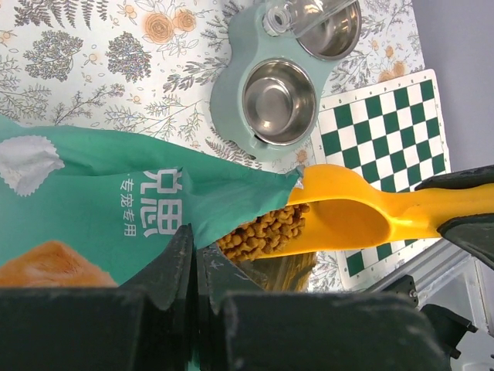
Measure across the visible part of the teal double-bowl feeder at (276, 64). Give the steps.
Real size ≈ 15.2 cm
Endpoints: (230, 41), (322, 88)
Size in the image = √((322 - 230)² + (88 - 41)²) = 103 px
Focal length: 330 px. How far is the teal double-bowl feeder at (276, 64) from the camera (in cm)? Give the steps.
Distance from the camera = focal length × real size / size in the image = 330 × 15.2 / 103 = 48.7 cm
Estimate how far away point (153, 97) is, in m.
0.446
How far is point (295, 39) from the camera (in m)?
0.460
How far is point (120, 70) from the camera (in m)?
0.428
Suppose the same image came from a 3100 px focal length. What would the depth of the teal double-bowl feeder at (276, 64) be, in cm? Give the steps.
Distance from the camera = focal length × real size / size in the image = 3100 × 15.2 / 103 = 457.5 cm
